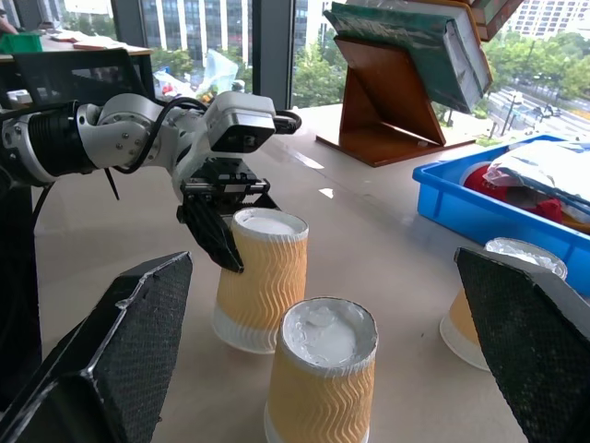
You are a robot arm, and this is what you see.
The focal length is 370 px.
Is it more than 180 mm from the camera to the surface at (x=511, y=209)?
yep
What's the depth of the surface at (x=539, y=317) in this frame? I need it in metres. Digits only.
0.068
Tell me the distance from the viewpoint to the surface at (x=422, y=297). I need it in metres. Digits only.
0.349
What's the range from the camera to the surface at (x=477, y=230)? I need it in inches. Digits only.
16.6
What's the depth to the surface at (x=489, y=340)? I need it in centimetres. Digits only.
8.5
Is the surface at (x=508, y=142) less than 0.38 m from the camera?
nope
